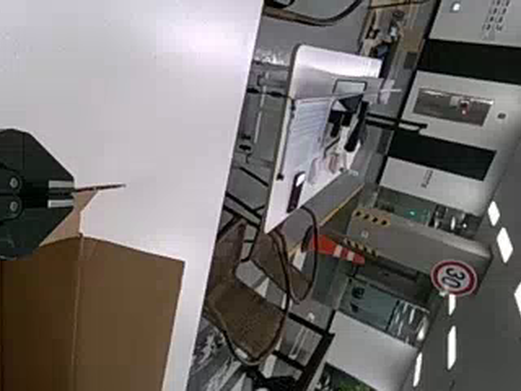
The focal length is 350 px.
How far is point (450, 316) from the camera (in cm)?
767.1
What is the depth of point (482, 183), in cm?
845.8
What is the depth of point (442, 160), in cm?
885.4
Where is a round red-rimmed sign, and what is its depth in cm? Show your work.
Location: (453, 274)
Opposite edges: (454, 261), (454, 294)
Size in pixels = 294 − 261 = 33 px
Real size ≈ 40.8 cm
Depth = focal length × real size / size in pixels = 350 × 40.8 / 33 = 432.7 cm
